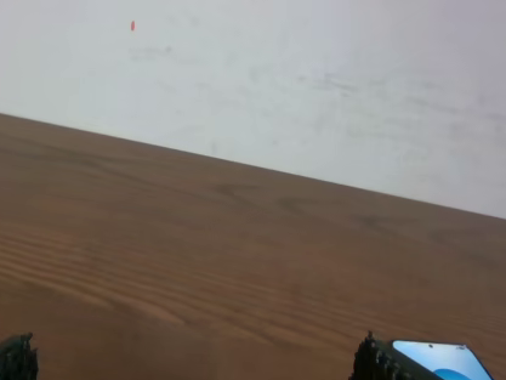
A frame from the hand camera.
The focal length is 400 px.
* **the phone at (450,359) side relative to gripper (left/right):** Right.
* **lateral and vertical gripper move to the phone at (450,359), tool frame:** Right 0.212 metres, then down 0.177 metres.
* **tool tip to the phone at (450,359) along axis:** 0.172 metres.
